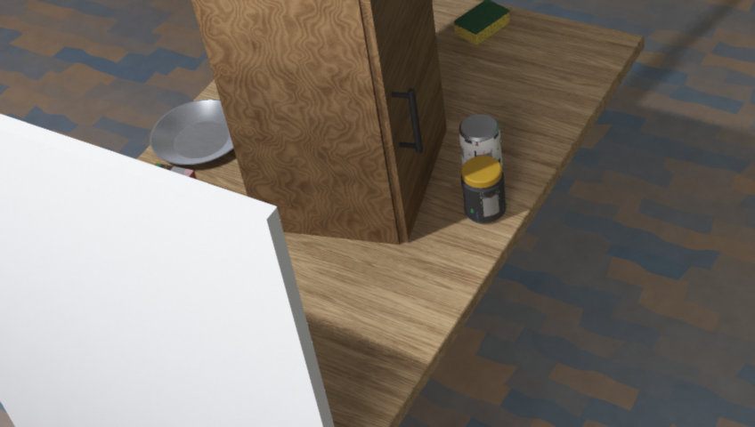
From the lens, the plate at [191, 133] is about 2.22 m away.
From the lens, the sponge at [482, 21] is about 2.30 m away.
From the lens, pixel [497, 107] is about 2.17 m away.
From the lens, pixel [337, 207] is about 1.94 m away.
From the lens, the jar at [483, 189] is about 1.91 m away.
From the lens, pixel [252, 36] is about 1.72 m away.
Pixel [426, 43] is at a depth of 1.94 m.
From the lens, pixel [62, 277] is about 1.60 m away.
